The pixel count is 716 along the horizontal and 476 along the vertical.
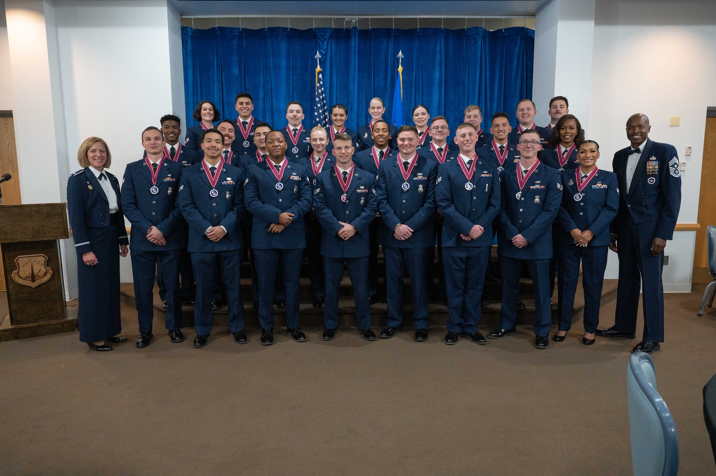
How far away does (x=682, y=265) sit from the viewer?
5512mm

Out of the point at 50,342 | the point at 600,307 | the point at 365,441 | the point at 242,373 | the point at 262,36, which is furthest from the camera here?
the point at 262,36

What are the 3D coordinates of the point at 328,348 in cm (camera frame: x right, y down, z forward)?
(-23, 86, 373)

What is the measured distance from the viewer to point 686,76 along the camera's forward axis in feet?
17.7

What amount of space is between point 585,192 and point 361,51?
336 centimetres

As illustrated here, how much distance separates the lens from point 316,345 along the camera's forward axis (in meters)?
3.79

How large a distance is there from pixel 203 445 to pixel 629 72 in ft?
18.5

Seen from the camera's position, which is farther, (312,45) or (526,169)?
(312,45)

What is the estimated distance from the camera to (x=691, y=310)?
4.82 m

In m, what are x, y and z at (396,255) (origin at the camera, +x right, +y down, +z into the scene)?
(0.31, 0.14, 3.87)

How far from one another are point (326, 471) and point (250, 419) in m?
0.65

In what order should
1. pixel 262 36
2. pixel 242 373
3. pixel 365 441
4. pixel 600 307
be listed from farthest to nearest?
pixel 262 36
pixel 600 307
pixel 242 373
pixel 365 441

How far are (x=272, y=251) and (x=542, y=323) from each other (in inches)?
85.6

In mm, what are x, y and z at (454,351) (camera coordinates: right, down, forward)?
(728, 859, 3652)

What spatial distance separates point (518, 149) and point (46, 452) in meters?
3.60

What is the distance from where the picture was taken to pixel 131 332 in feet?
13.7

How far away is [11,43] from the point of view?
4824 mm

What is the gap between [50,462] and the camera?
2297 mm

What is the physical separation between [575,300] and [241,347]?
3.09 metres

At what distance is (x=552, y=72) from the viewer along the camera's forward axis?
5.28 meters

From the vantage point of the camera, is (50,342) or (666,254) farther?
(666,254)

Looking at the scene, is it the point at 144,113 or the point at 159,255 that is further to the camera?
the point at 144,113

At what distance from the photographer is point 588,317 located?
12.6ft
